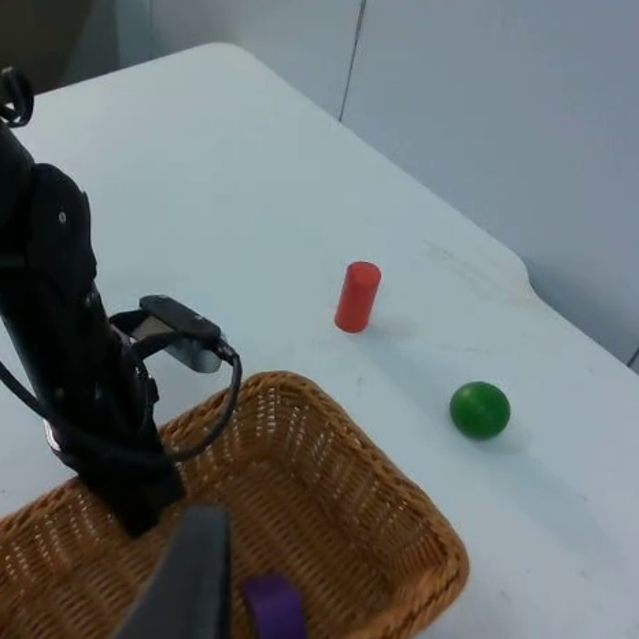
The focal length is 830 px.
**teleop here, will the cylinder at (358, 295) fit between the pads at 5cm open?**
yes

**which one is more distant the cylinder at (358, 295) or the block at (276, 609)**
Looks like the cylinder.

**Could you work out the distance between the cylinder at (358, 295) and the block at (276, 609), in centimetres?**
The distance is about 29.1cm.

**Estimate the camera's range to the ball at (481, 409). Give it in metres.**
Approximately 0.645m.

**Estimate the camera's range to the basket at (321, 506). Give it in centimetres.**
About 60.6cm.

